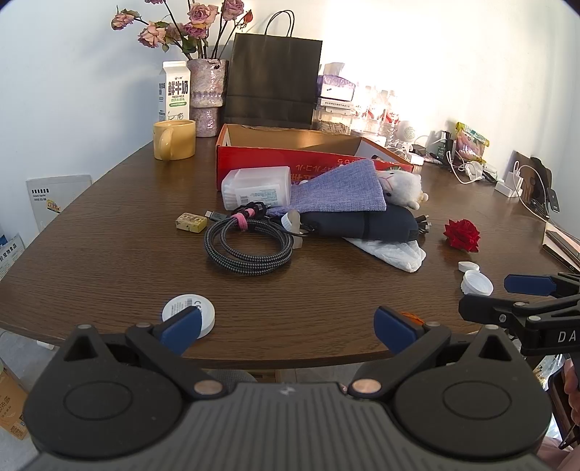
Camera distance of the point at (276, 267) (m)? ~0.255 meters.
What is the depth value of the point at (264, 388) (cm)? ~5.8 centimeters.
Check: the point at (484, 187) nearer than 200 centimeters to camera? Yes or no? Yes.
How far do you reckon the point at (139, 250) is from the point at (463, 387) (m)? ~0.291 meters.
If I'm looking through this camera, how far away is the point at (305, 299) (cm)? ~22.8 centimeters.
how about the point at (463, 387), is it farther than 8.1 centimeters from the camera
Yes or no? No.
